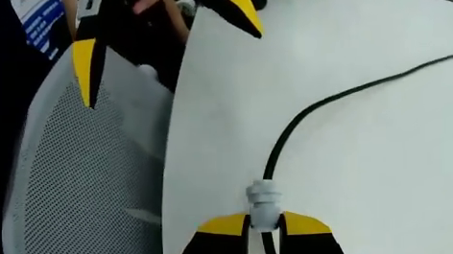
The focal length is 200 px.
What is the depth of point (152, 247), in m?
0.193
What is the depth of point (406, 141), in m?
0.195
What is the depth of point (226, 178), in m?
0.209
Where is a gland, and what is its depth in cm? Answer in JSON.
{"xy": [263, 205], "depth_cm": 11.0}
